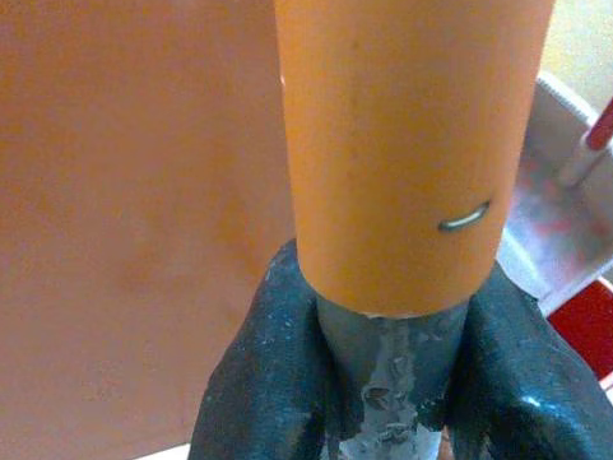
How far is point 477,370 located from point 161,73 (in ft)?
1.668

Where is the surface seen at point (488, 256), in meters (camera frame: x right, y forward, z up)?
(0.022, 0.061, -0.003)

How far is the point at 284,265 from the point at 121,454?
0.924m

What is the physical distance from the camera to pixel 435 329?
0.209 ft

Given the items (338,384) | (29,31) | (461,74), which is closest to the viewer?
(461,74)

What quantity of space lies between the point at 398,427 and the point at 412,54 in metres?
0.053

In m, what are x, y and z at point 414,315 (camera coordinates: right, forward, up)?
(0.013, 0.061, -0.010)

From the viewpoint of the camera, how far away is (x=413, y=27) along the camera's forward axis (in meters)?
0.049

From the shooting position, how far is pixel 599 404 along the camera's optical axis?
0.192 feet

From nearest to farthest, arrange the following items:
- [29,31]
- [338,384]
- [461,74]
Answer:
[461,74], [338,384], [29,31]

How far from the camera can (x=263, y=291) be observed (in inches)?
2.98

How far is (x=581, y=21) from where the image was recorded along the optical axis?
61.6 centimetres

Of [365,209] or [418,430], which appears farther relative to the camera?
[418,430]

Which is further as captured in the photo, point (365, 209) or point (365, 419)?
point (365, 419)

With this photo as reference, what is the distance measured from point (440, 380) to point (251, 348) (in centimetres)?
2.7

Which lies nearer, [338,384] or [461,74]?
[461,74]

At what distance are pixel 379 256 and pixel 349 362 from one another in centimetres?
1.9

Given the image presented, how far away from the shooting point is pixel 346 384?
0.238 feet

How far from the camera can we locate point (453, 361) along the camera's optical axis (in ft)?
0.231

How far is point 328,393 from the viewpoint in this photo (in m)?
0.067

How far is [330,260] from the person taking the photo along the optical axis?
0.060m

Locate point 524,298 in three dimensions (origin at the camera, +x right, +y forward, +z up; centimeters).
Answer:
(3.0, 6.9, -0.9)
